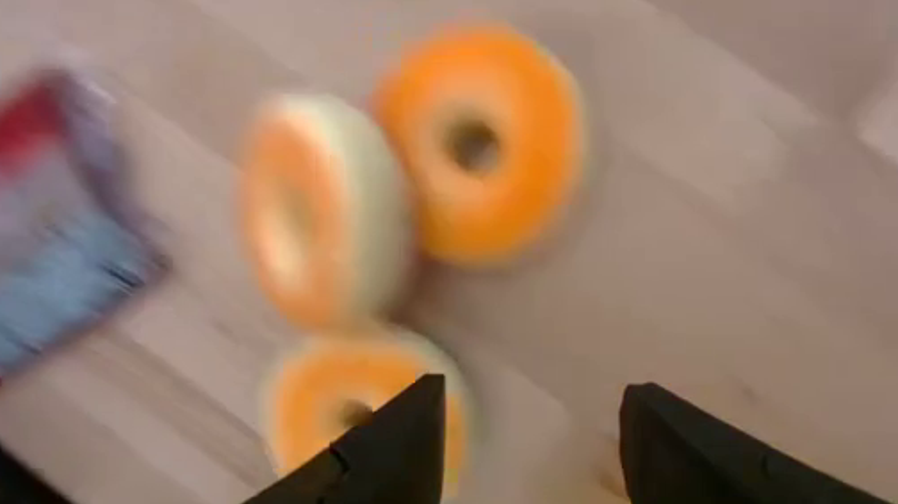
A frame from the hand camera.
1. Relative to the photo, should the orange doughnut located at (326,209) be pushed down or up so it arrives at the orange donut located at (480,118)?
Up
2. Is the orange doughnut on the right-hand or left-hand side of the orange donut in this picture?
Left
